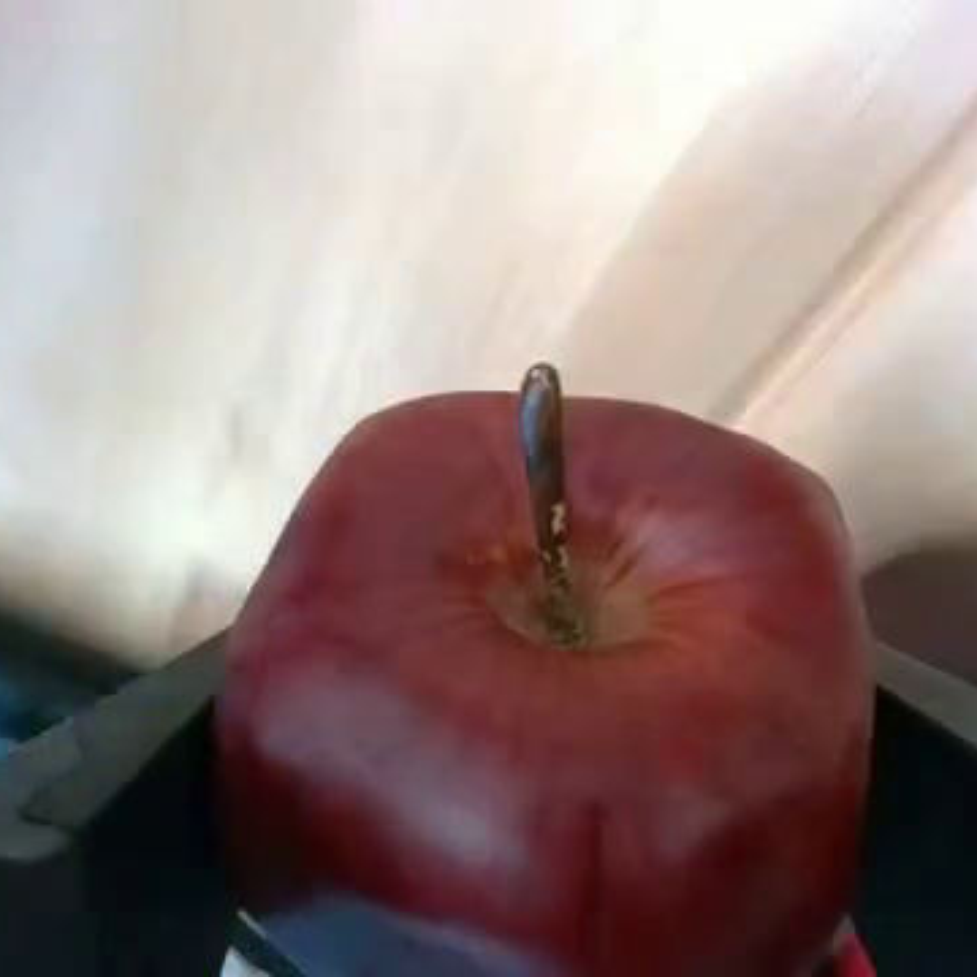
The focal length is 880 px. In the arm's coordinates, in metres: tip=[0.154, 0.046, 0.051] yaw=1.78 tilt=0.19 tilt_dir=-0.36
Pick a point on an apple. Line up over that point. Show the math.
Apple: pixel (544, 677)
Going straight down, the gripper lands at: (540, 420)
Gap right in the picture ≈ 0.002 m
Gap up in the picture ≈ 0.019 m, after correcting for the viewing angle (in raw pixels, the point is below the landing spot)
Picture right, in the arm's axes = (cos(yaw), sin(yaw)) = (cos(1.78), sin(1.78)) = (-0.208, 0.978)
Picture up, in the arm's axes = (-sin(yaw), cos(yaw)) = (-0.978, -0.208)
Move = gap right · picture right + gap up · picture up = 0.002 · (-0.208, 0.978) + 0.019 · (-0.978, -0.208) = (-0.019, -0.002) m
Target = tip + move = (0.154, 0.046) + (-0.019, -0.002) = (0.135, 0.044) m
Distance to move = √((-0.019)² + (-0.002)²) = 0.019 m
Lined up already (within 0.02 m)? 0.019 < 0.02, so yes
